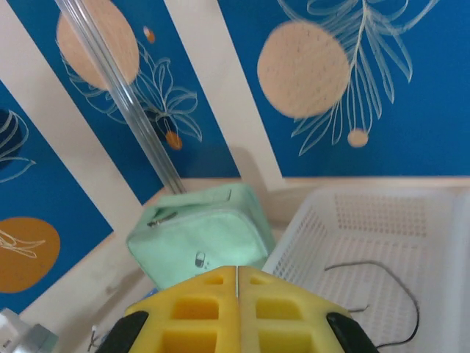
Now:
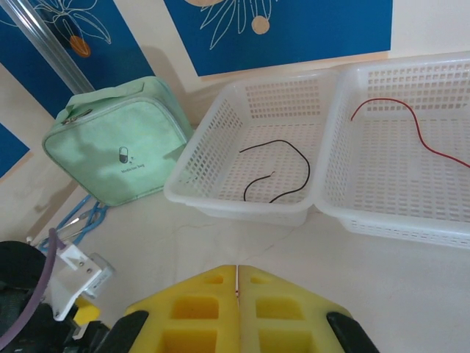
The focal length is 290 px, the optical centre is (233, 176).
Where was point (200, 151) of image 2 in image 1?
[282, 267]
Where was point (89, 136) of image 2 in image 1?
[170, 239]
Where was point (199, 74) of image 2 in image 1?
[283, 175]
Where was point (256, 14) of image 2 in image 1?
[354, 128]
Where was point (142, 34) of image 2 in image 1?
[232, 136]
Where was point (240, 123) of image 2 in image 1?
[325, 233]
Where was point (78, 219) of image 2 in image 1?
hidden
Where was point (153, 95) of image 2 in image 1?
[239, 206]
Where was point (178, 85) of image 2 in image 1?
[260, 183]
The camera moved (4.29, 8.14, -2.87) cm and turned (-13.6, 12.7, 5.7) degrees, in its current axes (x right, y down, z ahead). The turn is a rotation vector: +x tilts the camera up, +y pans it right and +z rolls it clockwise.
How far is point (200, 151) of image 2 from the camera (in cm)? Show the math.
Same point in image 1: (282, 267)
Lens distortion: small
Corrected for the turn = (282, 267) rotated by (13.6, -12.7, -5.7) degrees = (221, 193)
Disparity in y = 193 - 151 = 42 px
Pixels from centre = 193 - 176 = 17 px
Depth = (focal length * move down - pixels from centre * move ahead) / disparity = (290 * 8.14 - 17 * (-2.87)) / 42 = (2360.6 - (-48.79)) / 42 = 2409.39 / 42 = 57.4 cm
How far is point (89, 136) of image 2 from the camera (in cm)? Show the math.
Same point in image 1: (170, 239)
Lens distortion: small
Corrected for the turn = (170, 239) rotated by (13.6, -12.7, -5.7) degrees = (104, 181)
Disparity in y = 181 - 136 = 45 px
Pixels from centre = 181 - 176 = 5 px
Depth = (focal length * move down - pixels from centre * move ahead) / disparity = (290 * 8.14 - 5 * (-2.87)) / 45 = (2360.6 - (-14.35)) / 45 = 2374.95 / 45 = 52.8 cm
